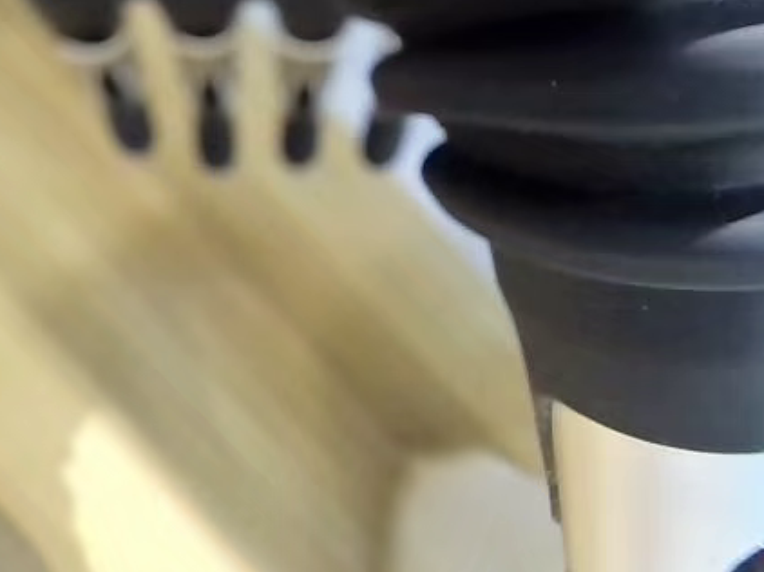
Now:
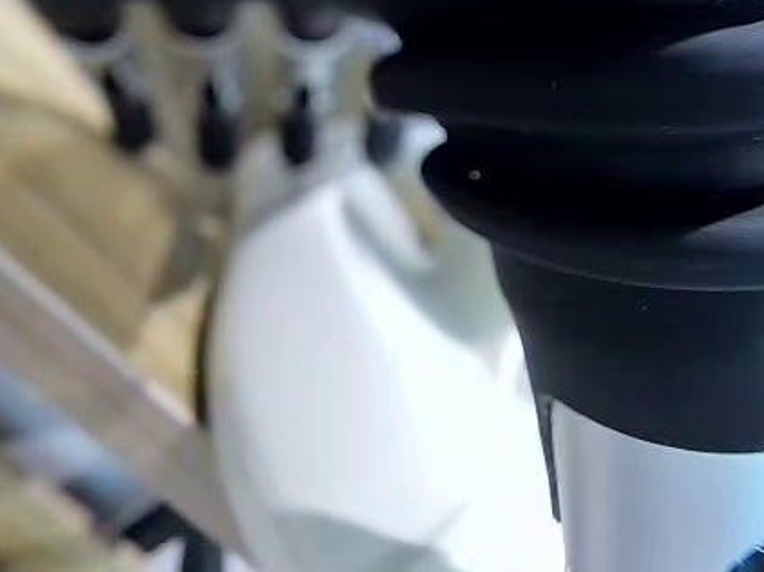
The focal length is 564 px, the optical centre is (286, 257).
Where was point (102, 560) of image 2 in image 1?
out of view
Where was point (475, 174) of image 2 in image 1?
on the gripper
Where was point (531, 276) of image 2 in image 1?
on the gripper
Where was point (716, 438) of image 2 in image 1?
on the gripper
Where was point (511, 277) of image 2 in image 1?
on the gripper
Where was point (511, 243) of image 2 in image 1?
on the gripper
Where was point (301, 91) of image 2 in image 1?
on the gripper
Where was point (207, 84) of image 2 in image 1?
on the gripper
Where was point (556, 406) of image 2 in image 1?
on the gripper
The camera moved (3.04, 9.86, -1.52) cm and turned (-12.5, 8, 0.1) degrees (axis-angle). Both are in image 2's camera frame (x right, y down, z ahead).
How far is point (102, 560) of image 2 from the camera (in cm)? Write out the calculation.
Match in image 1: out of view, so can't triangulate
Depth ≈ 39.7 cm
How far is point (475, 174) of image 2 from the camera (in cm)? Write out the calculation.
Match in image 1: it moves with the camera, so can't triangulate
Depth ≈ 7.7 cm
